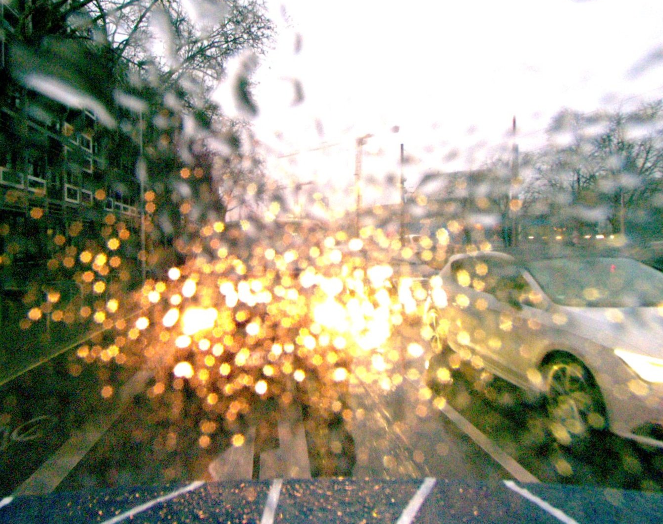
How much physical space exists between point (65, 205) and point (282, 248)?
26788 mm

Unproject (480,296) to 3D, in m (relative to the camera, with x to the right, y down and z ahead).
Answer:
(1.60, 0.38, 5.25)

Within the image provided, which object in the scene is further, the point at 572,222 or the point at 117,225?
the point at 572,222

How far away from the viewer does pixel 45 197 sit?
24.5 metres

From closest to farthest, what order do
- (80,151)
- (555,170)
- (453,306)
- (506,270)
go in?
1. (506,270)
2. (453,306)
3. (80,151)
4. (555,170)

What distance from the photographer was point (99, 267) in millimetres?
22438

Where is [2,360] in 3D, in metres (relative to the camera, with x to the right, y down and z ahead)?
(-4.97, 1.49, 6.26)

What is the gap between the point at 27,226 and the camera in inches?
962

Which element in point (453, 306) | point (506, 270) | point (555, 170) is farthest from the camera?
point (555, 170)

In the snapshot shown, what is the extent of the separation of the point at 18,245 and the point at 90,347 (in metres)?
21.2

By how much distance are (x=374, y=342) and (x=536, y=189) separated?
59143 mm

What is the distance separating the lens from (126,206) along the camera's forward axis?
39.6m

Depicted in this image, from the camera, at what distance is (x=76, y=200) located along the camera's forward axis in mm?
28620

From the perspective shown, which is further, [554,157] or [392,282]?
[554,157]

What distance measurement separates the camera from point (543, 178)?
63.8 metres

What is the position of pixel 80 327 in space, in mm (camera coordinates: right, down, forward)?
(-5201, 1333, 8739)

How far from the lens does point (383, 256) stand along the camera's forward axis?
41.0 ft

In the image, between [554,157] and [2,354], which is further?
[554,157]

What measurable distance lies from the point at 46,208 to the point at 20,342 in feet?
68.7

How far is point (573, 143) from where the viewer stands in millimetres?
60922

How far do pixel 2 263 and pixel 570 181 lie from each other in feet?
201

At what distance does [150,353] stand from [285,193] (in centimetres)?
5746

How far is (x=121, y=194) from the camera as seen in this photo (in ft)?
140
